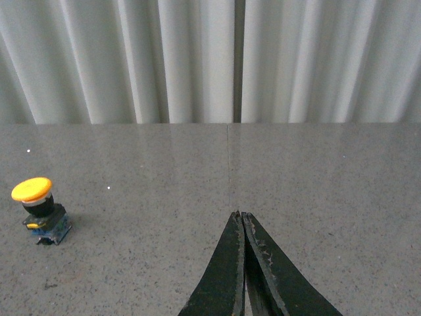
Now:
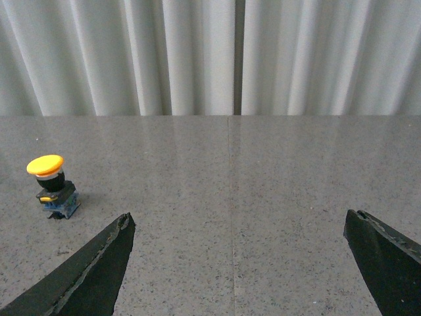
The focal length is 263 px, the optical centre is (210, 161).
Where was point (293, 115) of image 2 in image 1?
[295, 123]
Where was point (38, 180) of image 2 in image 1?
[24, 206]
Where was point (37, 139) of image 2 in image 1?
[28, 150]
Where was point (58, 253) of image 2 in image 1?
[46, 287]
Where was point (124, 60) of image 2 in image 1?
[119, 66]
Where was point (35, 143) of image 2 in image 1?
[26, 155]
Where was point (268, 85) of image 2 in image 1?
[269, 92]
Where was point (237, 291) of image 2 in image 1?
out of view
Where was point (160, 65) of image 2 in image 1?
[156, 71]
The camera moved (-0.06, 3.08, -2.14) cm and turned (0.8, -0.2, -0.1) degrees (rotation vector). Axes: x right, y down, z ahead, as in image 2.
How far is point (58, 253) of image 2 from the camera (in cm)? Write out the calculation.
Match in image 1: (46, 287)
Lens distortion: small
Corrected for the turn = (46, 287) rotated by (-0.8, 0.2, 0.1) degrees = (46, 291)
Shift in y = 291 - 253 = 38 px
Pixels from centre = 291 - 161 = 130 px
Depth = (focal length × move down - pixels from centre × move ahead) / shift = (263 × 3.08 - 130 × (-2.14)) / 38 = (810.04 - (-278.2)) / 38 = 1088.24 / 38 = 28.6 cm
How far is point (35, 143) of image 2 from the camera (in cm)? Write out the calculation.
Match in image 1: (26, 155)
Lens distortion: small
Corrected for the turn = (26, 155) rotated by (-0.8, 0.2, 0.1) degrees = (27, 158)
Shift in y = 158 - 143 = 15 px
Pixels from centre = 158 - 161 = -3 px
Depth = (focal length × move down - pixels from centre × move ahead) / shift = (263 × 3.08 - (-3) × (-2.14)) / 15 = (810.04 - 6.42) / 15 = 803.62 / 15 = 53.6 cm
